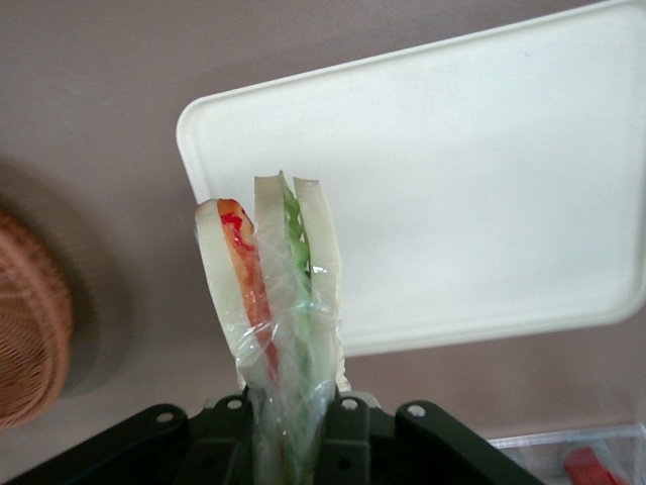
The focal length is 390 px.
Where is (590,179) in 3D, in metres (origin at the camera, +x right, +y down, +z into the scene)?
(0.218, -0.056, 0.319)

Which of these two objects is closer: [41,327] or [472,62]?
[472,62]

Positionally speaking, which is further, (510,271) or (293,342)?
(510,271)

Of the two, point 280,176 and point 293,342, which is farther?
point 280,176

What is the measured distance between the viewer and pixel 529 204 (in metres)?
0.331

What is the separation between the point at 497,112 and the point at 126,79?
29.8cm

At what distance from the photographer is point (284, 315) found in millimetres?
129

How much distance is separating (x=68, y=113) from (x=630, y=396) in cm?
60.2

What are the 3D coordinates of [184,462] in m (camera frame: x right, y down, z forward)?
(-0.032, 0.048, 0.087)

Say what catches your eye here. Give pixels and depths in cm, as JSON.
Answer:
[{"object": "sandwich", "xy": [274, 293], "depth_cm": 13.3}, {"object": "tray", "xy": [454, 202], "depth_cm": 33.5}]

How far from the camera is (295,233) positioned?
150 mm

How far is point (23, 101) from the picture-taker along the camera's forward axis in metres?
0.331

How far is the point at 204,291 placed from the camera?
39.2cm

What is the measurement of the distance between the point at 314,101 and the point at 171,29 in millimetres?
123

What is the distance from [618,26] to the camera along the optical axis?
0.909ft

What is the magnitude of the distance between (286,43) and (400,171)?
0.439 feet

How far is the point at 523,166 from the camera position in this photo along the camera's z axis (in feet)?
1.046

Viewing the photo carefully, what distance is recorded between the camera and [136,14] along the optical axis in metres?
0.299
